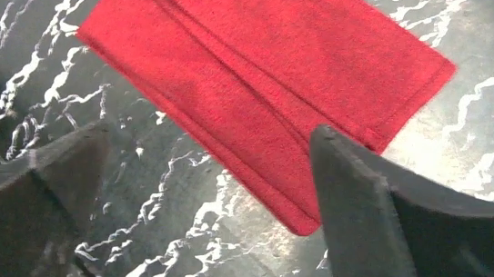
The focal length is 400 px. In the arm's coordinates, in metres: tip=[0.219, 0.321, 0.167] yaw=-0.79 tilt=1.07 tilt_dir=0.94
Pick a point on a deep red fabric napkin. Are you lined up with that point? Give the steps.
Deep red fabric napkin: at (256, 51)
Going straight down, the gripper lands at: (266, 141)
Gap right in the picture ≈ -0.006 m
Gap up in the picture ≈ 0.066 m
Picture right, in the arm's axes = (cos(yaw), sin(yaw)) = (cos(-0.79), sin(-0.79)) = (0.704, -0.710)
Picture up, in the arm's axes = (-sin(yaw), cos(yaw)) = (0.710, 0.704)
Move = gap right × picture right + gap up × picture up = -0.006 × (0.704, -0.710) + 0.066 × (0.710, 0.704) = (0.043, 0.051) m
Target = tip + move = (0.219, 0.321) + (0.043, 0.051) = (0.262, 0.372) m
Length of the move = √(0.043² + 0.051²) = 0.067 m
Lined up (within 0.02 m)? 0.067 ≥ 0.02, so no
